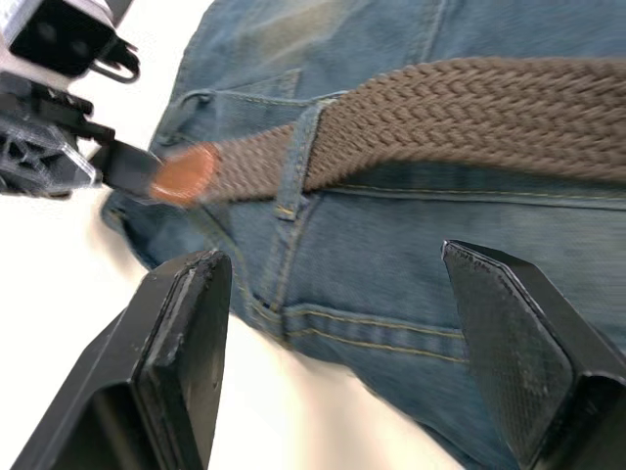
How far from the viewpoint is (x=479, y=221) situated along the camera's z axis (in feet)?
0.432

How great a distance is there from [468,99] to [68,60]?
20.4 cm

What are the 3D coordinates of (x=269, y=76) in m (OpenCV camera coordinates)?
(-0.029, -0.106, 0.260)

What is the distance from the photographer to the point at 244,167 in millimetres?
209

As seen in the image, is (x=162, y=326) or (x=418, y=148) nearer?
(x=162, y=326)

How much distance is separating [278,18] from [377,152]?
20.2cm

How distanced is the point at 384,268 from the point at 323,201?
4.5 cm

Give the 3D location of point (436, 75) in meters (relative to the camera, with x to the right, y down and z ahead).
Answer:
(0.045, -0.056, 0.137)

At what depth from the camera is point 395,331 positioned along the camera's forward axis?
141 millimetres

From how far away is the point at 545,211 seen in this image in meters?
0.120

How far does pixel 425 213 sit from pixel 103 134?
0.629ft

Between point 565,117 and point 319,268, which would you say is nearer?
point 565,117

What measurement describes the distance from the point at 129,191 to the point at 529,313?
8.94 inches

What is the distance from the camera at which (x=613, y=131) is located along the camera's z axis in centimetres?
10.9

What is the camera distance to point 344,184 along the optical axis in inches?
6.68

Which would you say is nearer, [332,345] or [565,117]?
[565,117]

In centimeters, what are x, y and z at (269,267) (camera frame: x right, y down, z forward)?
(-2.0, 1.7, 18.2)

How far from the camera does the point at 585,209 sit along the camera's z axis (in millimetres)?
115

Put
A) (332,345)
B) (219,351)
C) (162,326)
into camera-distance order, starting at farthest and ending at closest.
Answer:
(332,345), (219,351), (162,326)

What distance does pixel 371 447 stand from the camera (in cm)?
13.9

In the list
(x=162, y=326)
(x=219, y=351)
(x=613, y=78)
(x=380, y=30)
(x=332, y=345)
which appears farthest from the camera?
(x=380, y=30)

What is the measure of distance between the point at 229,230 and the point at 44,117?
0.108m

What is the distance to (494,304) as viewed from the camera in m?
0.075
